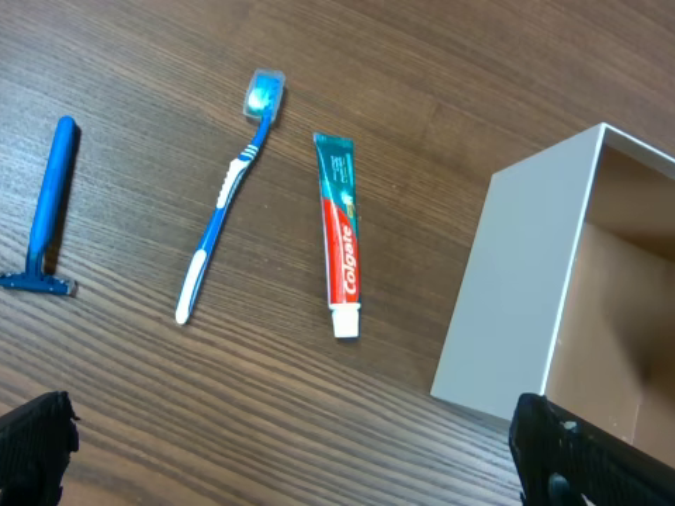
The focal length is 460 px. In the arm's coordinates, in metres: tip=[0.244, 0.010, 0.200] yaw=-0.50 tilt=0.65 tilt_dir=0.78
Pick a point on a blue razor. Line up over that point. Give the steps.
Blue razor: at (35, 281)
Where the gripper would land: (222, 354)
Error right in the image ≈ -0.114 m
Error up in the image ≈ 0.042 m
Image right, in the arm's axes = (cos(yaw), sin(yaw)) = (cos(-0.50), sin(-0.50)) = (0.878, -0.479)
Image up, in the arm's axes = (-sin(yaw), cos(yaw)) = (0.479, 0.878)
Move = error right × image right + error up × image up = -0.114 × (0.878, -0.479) + 0.042 × (0.479, 0.878) = (-0.080, 0.091) m
New position = tip + move = (0.244, 0.010) + (-0.080, 0.091) = (0.164, 0.101) m
Distance to move = √((-0.080)² + 0.091²) = 0.121 m
Lined up to begin with (within 0.02 m)? 0.121 ≥ 0.02, so no
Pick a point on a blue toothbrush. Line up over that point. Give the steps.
Blue toothbrush: at (267, 83)
Where the gripper would land: (222, 354)
Error right in the image ≈ 0.023 m
Error up in the image ≈ 0.187 m
Image right, in the arm's axes = (cos(yaw), sin(yaw)) = (cos(-0.50), sin(-0.50)) = (0.878, -0.479)
Image up, in the arm's axes = (-sin(yaw), cos(yaw)) = (0.479, 0.878)
Move = error right × image right + error up × image up = 0.023 × (0.878, -0.479) + 0.187 × (0.479, 0.878) = (0.110, 0.153) m
New position = tip + move = (0.244, 0.010) + (0.110, 0.153) = (0.354, 0.163) m
Distance to move = √(0.110² + 0.153²) = 0.188 m
Lined up to begin with (within 0.02 m)? 0.188 ≥ 0.02, so no
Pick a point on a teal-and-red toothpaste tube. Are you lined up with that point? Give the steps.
Teal-and-red toothpaste tube: at (332, 146)
Where the gripper would land: (222, 354)
Error right in the image ≈ 0.071 m
Error up in the image ≈ 0.146 m
Image right, in the arm's axes = (cos(yaw), sin(yaw)) = (cos(-0.50), sin(-0.50)) = (0.878, -0.479)
Image up, in the arm's axes = (-sin(yaw), cos(yaw)) = (0.479, 0.878)
Move = error right × image right + error up × image up = 0.071 × (0.878, -0.479) + 0.146 × (0.479, 0.878) = (0.132, 0.094) m
New position = tip + move = (0.244, 0.010) + (0.132, 0.094) = (0.376, 0.104) m
Distance to move = √(0.132² + 0.094²) = 0.162 m
Lined up (within 0.02 m)? 0.162 ≥ 0.02, so no
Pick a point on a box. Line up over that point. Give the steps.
Box: at (595, 323)
Where the gripper would land: (222, 354)
Error right in the image ≈ 0.297 m
Error up in the image ≈ 0.023 m
Image right, in the arm's axes = (cos(yaw), sin(yaw)) = (cos(-0.50), sin(-0.50)) = (0.878, -0.479)
Image up, in the arm's axes = (-sin(yaw), cos(yaw)) = (0.479, 0.878)
Move = error right × image right + error up × image up = 0.297 × (0.878, -0.479) + 0.023 × (0.479, 0.878) = (0.272, -0.122) m
New position = tip + move = (0.244, 0.010) + (0.272, -0.122) = (0.516, -0.112) m
Distance to move = √(0.272² + (-0.122)²) = 0.298 m
Lined up to begin with (within 0.02 m)? 0.298 ≥ 0.02, so no
